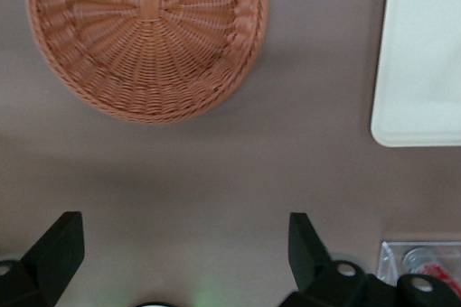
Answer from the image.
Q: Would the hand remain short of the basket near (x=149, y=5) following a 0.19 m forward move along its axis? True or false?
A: true
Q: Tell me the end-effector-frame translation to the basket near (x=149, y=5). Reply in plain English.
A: In the end effector's frame, the offset from the fingertips to the basket near (x=149, y=5) is 0.072 m to the left, 0.133 m up and 0.325 m forward.
